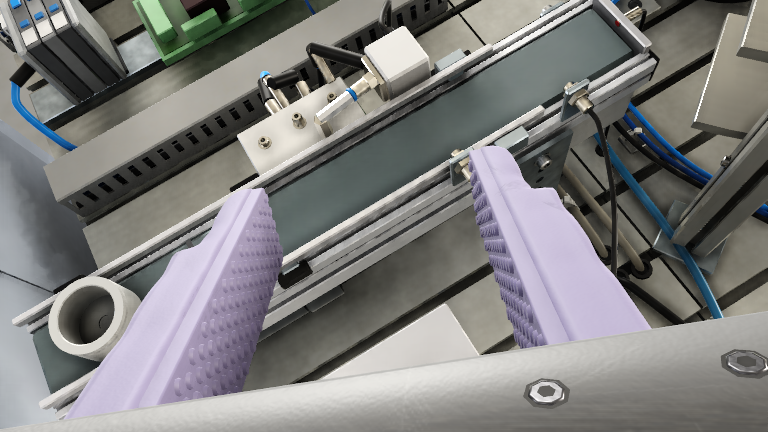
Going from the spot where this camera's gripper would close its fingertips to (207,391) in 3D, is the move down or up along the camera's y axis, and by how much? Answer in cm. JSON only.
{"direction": "down", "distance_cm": 3.5}

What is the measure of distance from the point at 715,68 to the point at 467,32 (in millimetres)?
217

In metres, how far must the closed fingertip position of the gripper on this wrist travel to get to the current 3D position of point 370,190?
0.159

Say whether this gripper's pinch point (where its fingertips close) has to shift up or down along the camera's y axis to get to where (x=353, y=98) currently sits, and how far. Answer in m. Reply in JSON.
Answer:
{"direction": "up", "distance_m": 0.061}

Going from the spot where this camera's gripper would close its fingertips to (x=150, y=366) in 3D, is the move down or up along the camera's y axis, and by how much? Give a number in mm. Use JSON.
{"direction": "down", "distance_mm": 28}

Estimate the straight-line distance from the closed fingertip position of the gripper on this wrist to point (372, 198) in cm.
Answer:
15.7

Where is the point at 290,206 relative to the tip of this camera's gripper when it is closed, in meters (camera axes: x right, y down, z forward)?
(-0.048, -0.002, 0.161)

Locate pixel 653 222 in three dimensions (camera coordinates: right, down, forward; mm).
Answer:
(186, 4, 435)

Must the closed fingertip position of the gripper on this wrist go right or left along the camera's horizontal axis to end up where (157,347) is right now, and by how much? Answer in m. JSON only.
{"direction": "left", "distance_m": 0.036}

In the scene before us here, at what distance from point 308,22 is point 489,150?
14.19 inches

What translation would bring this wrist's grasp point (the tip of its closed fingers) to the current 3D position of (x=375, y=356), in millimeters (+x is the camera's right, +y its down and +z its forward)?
(-1, 72, 123)

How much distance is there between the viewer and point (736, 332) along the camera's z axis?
0.230ft

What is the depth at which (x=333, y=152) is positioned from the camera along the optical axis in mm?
357

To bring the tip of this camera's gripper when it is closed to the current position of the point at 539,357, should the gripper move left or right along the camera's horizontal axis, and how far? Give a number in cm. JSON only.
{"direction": "right", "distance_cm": 2.1}

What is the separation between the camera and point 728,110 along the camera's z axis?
331 millimetres

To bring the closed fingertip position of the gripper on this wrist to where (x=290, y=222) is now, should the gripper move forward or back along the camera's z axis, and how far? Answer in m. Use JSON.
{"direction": "forward", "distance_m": 0.158}

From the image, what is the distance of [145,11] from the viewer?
1.693 feet

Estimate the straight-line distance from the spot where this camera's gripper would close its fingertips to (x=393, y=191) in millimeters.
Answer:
157

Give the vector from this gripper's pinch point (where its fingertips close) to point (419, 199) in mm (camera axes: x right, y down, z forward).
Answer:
(22, -6, 154)

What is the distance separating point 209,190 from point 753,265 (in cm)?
39.1
